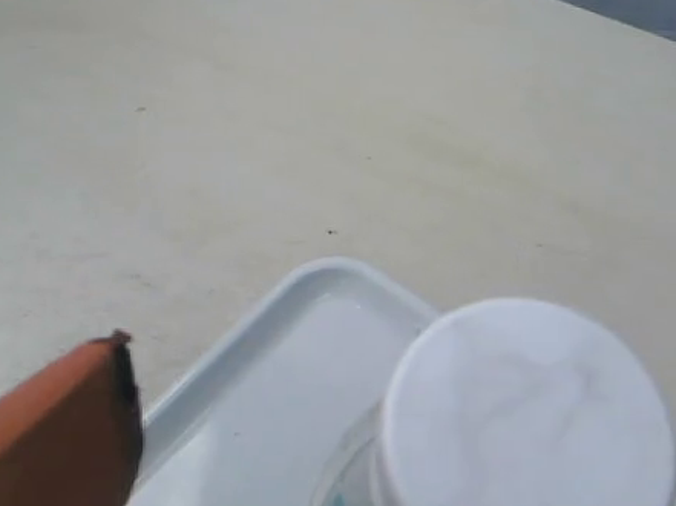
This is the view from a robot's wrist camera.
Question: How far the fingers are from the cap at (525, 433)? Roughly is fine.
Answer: 3 centimeters.

